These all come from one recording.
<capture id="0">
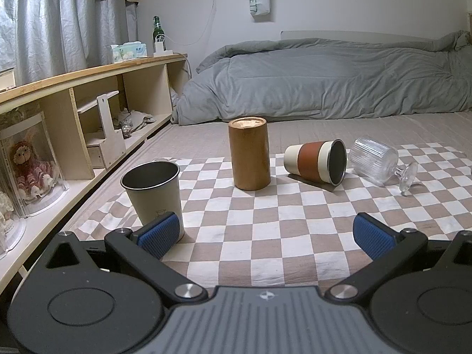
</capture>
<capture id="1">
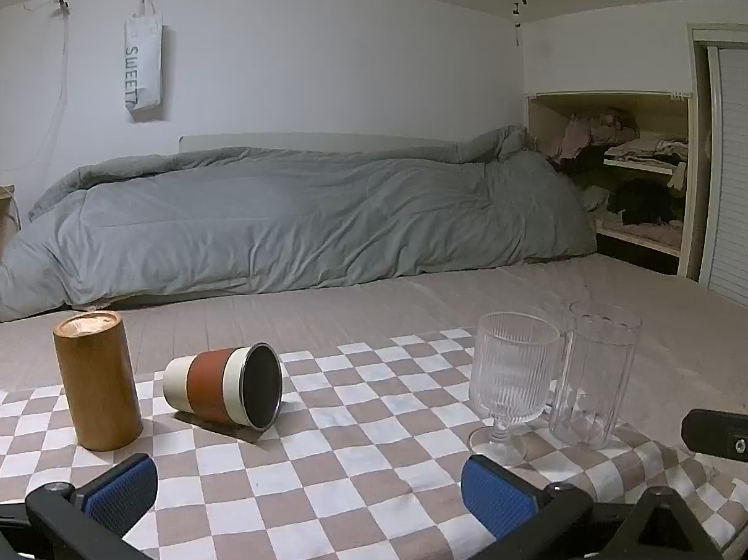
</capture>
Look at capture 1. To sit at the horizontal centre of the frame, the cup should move right.
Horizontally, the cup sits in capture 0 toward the right.
